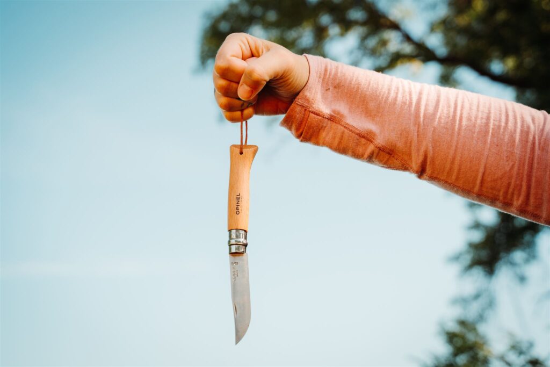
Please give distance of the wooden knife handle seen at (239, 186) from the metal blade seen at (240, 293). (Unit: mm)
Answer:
Around 108 mm, point to point.
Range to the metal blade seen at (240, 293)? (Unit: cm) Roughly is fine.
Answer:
The metal blade seen at (240, 293) sits about 70 cm away.
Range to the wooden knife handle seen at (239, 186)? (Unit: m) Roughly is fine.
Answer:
Estimated at 0.74 m.
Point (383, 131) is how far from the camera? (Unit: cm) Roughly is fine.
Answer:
I'd estimate 73 cm.
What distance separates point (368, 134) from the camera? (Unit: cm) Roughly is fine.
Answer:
Estimated at 73 cm.
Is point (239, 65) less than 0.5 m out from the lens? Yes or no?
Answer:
No.
